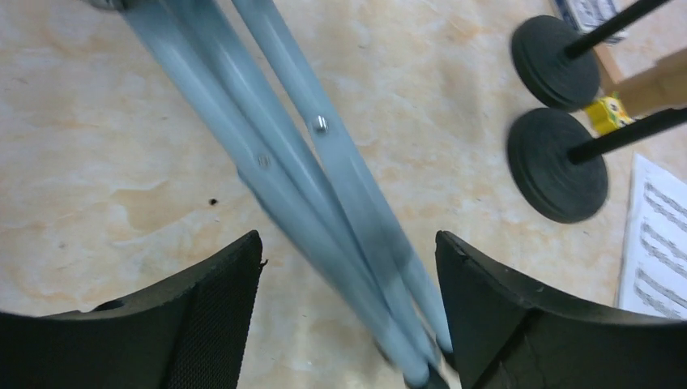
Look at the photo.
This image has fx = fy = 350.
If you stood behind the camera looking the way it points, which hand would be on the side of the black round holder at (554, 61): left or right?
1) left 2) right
2) right
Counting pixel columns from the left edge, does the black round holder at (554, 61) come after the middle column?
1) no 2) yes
2) yes
